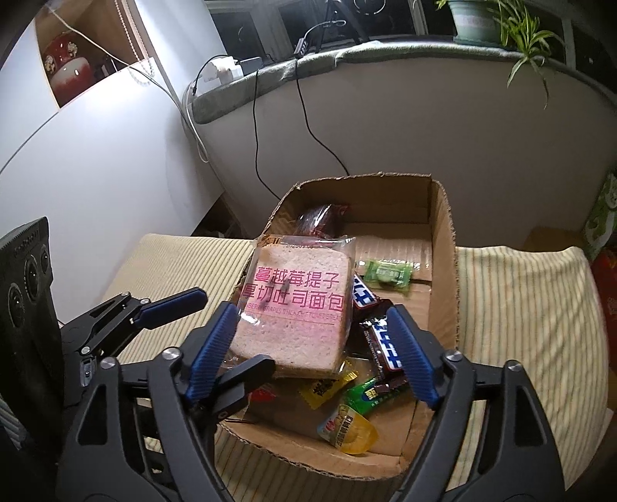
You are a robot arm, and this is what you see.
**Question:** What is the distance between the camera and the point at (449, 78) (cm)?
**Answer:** ~30 cm

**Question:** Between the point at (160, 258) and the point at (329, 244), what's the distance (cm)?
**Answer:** ~35 cm

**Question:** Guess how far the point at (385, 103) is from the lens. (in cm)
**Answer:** ~39 cm

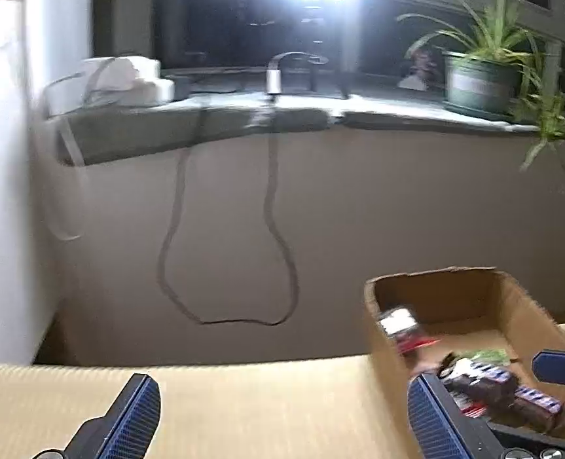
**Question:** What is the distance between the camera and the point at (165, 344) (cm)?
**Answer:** ~69 cm

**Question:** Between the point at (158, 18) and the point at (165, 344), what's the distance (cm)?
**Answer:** ~105 cm

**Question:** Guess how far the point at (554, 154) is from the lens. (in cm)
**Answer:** ~65 cm

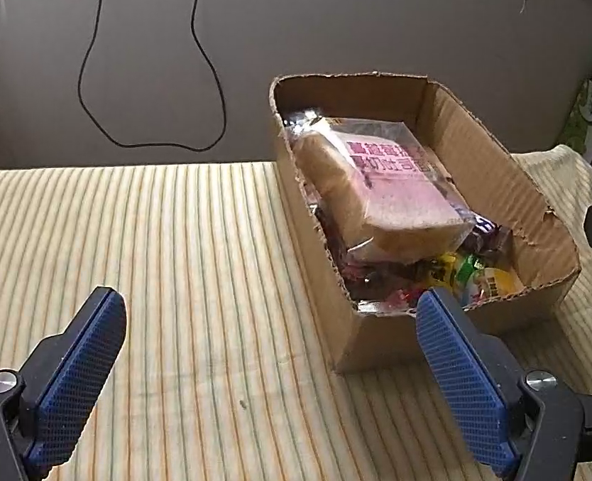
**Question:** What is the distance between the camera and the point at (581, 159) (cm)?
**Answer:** ~44 cm

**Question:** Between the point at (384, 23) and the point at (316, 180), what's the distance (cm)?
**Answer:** ~46 cm

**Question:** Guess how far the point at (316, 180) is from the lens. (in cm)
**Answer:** ~29 cm

